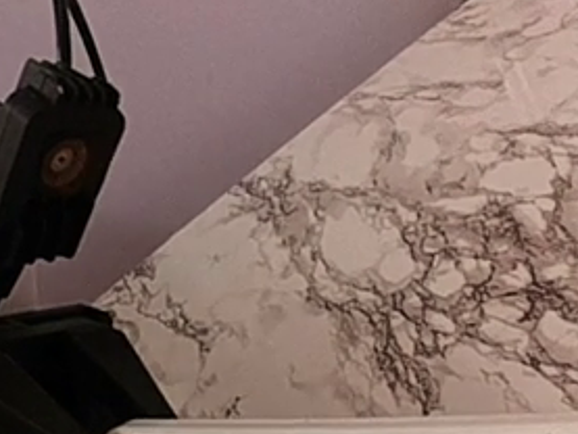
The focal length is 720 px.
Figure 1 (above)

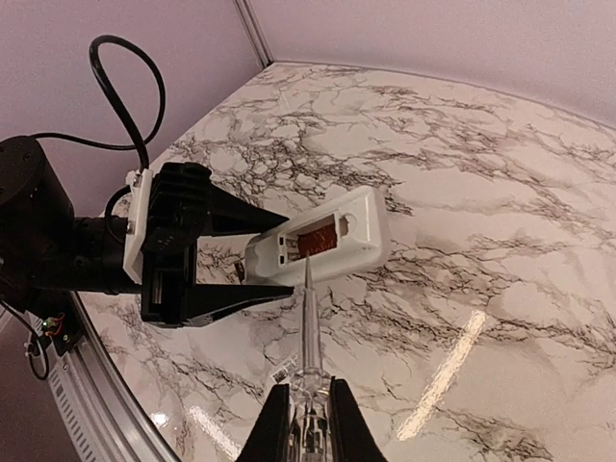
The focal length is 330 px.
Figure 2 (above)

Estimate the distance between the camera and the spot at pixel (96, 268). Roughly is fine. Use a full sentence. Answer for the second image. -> The depth at the spot at pixel (96, 268) is 19 cm.
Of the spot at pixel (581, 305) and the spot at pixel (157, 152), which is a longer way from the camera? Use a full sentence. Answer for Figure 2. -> When the spot at pixel (581, 305) and the spot at pixel (157, 152) are compared by camera distance, the farther is the spot at pixel (157, 152).
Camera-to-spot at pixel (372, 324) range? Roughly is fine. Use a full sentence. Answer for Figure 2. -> The z-distance from the camera to the spot at pixel (372, 324) is 32 cm.
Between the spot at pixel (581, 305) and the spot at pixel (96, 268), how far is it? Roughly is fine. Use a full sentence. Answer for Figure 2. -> The spot at pixel (581, 305) lies at a distance from the spot at pixel (96, 268) of about 43 cm.
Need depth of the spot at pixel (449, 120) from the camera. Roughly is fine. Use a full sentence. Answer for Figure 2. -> In camera coordinates, the spot at pixel (449, 120) has a depth of 47 cm.
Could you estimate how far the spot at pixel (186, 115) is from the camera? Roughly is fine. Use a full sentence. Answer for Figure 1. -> By my estimate, the spot at pixel (186, 115) is 70 cm from the camera.
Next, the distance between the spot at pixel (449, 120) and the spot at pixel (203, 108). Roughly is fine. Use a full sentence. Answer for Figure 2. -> Measured in 3D, the distance from the spot at pixel (449, 120) to the spot at pixel (203, 108) is 60 cm.
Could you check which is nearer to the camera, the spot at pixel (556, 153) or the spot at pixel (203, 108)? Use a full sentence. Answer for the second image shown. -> The nearer to the camera, of the spot at pixel (556, 153) and the spot at pixel (203, 108), is the spot at pixel (556, 153).
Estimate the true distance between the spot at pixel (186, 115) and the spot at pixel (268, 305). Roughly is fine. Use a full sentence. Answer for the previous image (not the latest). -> The Euclidean distance from the spot at pixel (186, 115) to the spot at pixel (268, 305) measures 28 cm.
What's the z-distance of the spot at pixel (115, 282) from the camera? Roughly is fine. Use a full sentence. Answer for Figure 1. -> The camera is separated from the spot at pixel (115, 282) by 71 cm.
